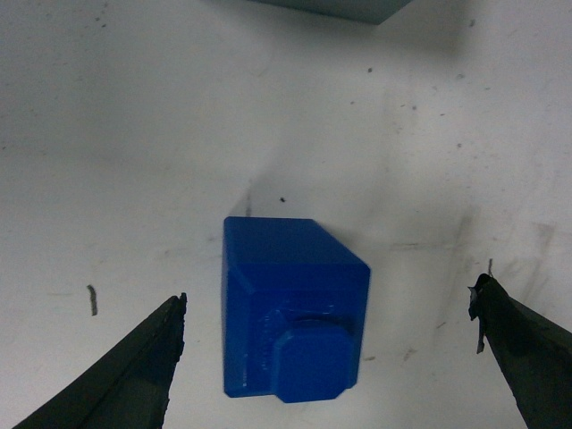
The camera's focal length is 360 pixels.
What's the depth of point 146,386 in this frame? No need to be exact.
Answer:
~8 cm
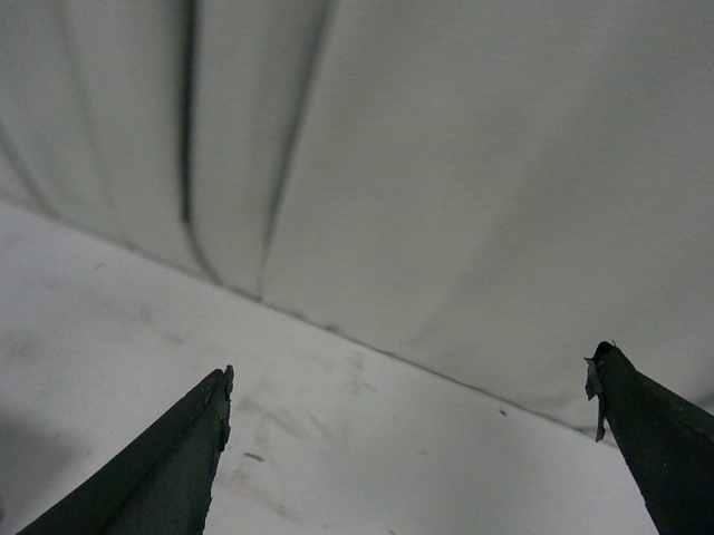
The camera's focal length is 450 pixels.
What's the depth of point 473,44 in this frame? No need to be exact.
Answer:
~20 cm
